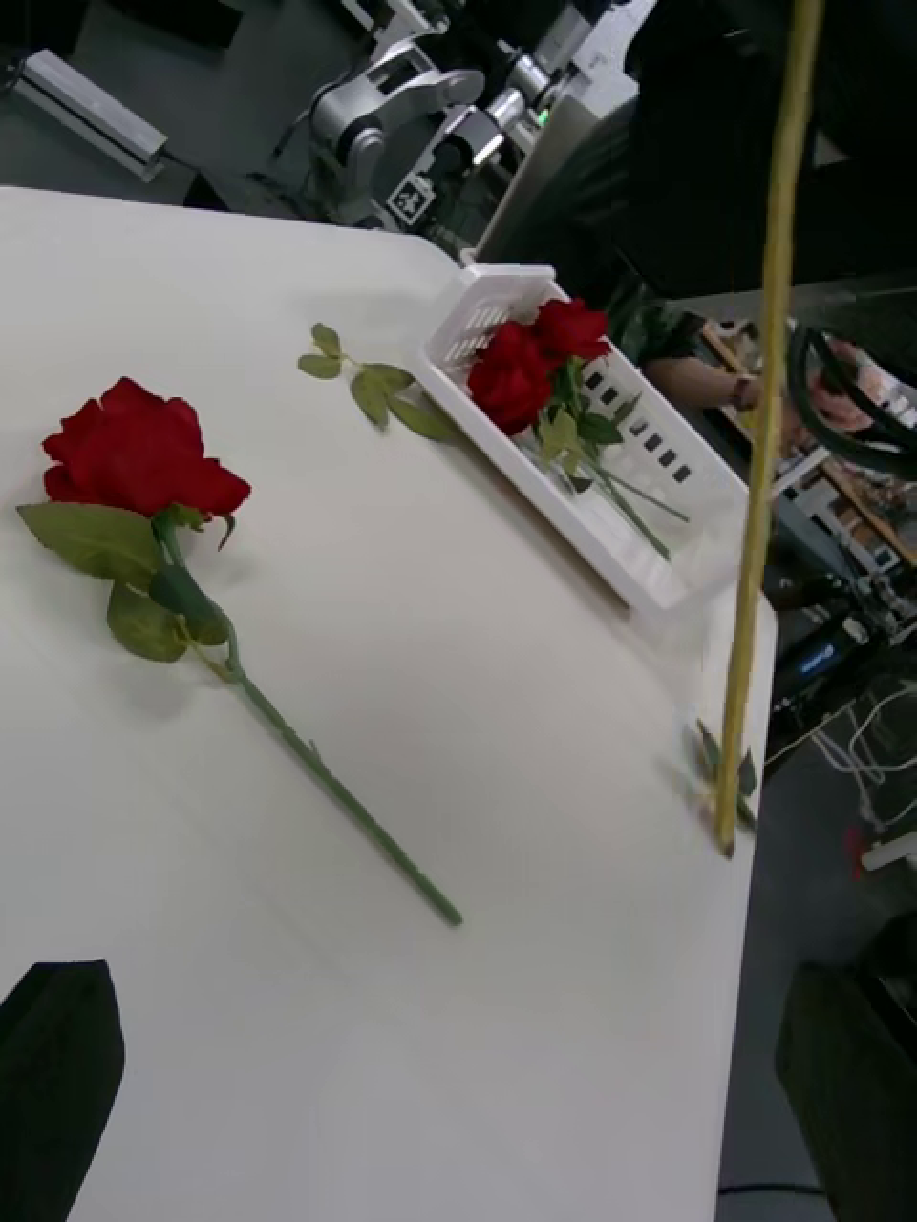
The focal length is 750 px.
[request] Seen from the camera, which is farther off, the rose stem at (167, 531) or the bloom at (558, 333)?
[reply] The bloom.
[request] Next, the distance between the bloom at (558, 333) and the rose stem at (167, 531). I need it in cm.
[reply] Approximately 55.7 centimetres.
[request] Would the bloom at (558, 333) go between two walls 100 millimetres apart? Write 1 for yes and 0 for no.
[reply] 1
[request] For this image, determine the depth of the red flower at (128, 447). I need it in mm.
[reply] Approximately 343 millimetres.
